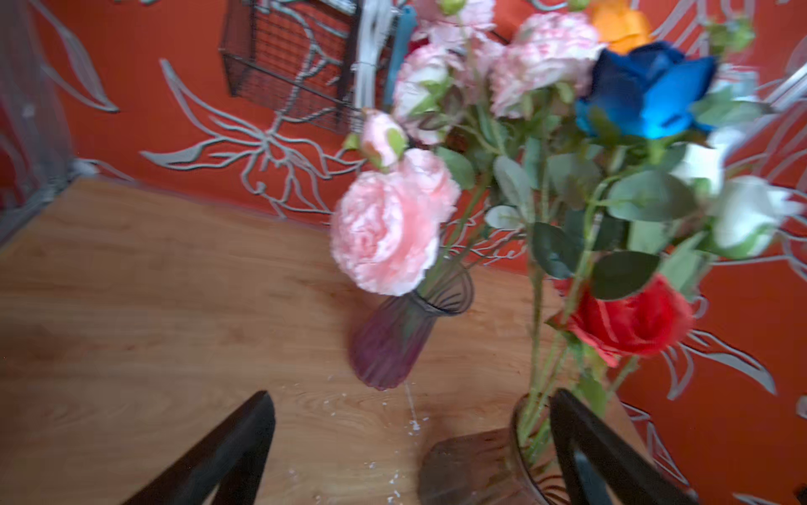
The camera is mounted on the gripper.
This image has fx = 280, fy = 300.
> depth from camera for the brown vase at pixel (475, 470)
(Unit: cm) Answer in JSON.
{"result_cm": 31.1}
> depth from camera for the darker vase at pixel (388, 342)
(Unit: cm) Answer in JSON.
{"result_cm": 38.6}
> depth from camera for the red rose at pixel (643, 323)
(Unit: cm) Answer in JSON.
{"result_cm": 17.4}
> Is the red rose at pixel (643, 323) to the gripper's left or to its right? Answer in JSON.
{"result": "right"}
